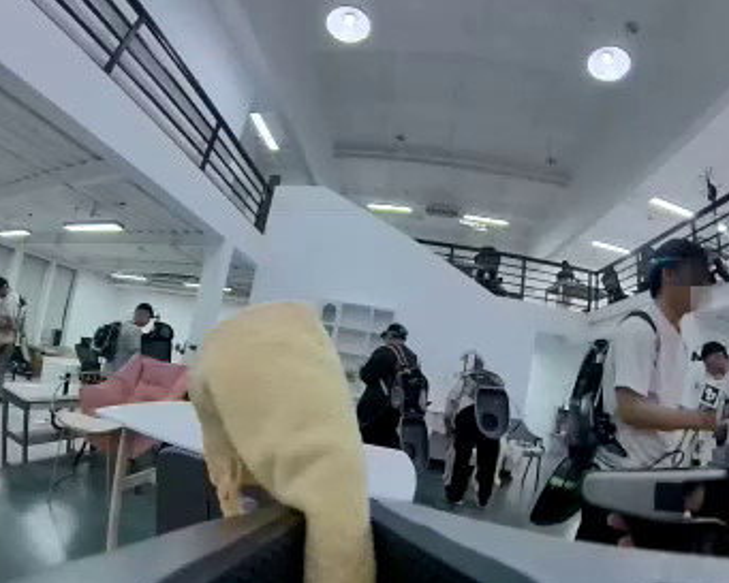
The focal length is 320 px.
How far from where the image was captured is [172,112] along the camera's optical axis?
2845mm

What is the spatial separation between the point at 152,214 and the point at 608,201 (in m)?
8.516

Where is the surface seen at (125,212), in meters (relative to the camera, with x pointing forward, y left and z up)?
(3.750, 3.188, 1.192)

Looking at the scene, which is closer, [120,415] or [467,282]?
[120,415]

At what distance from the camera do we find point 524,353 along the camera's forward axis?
4.175m

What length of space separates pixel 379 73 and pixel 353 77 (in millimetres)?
474

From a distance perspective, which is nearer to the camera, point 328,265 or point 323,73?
point 328,265

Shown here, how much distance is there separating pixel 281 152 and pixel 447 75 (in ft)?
12.812

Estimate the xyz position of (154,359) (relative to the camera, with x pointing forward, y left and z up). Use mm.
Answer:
(2315, 1736, -521)

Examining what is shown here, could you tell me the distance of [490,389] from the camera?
262.7 cm

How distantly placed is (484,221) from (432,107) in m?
3.862

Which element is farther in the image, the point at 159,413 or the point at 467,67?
the point at 467,67

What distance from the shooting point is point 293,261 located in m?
4.577

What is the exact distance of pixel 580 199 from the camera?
719.8cm

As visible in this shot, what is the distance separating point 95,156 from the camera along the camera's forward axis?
2480 mm

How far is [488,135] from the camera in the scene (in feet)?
21.166

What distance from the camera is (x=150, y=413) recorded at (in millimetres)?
1081

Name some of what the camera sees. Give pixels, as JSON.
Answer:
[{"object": "cloth", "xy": [338, 528]}]
